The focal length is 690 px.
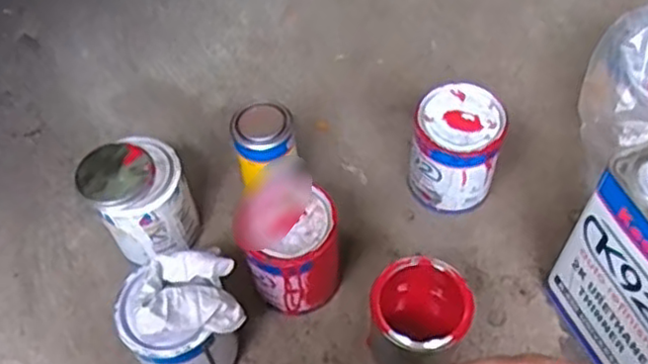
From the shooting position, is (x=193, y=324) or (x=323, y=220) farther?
(x=323, y=220)

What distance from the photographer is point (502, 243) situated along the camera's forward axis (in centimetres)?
85.4

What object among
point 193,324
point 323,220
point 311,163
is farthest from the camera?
point 311,163

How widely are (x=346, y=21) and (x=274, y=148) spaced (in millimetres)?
371

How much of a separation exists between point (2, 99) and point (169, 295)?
0.530 m

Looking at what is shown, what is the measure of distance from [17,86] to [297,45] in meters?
0.421

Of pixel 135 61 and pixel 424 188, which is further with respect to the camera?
pixel 135 61

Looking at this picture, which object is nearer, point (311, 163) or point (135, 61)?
point (311, 163)

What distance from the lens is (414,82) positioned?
101.2cm

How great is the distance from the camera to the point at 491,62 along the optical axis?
102.9cm

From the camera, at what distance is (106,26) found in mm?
1106

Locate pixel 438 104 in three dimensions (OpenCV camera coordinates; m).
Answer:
(0.133, -0.091, 0.809)

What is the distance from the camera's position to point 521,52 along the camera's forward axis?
3.410 feet

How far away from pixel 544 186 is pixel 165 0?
67.4 centimetres

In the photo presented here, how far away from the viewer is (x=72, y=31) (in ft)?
3.590

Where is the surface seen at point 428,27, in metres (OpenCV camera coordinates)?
(0.161, -0.239, 1.069)

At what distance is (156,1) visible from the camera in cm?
114.1

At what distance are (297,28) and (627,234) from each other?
0.640 m

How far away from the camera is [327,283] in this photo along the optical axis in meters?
0.812

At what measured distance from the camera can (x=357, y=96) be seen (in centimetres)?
100.2

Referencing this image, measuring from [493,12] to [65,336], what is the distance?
77.5 cm

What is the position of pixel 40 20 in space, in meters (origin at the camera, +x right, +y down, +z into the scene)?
(-0.453, -0.259, 1.109)

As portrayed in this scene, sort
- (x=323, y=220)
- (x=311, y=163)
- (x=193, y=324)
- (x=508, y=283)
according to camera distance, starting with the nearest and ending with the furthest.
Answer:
1. (x=193, y=324)
2. (x=323, y=220)
3. (x=508, y=283)
4. (x=311, y=163)
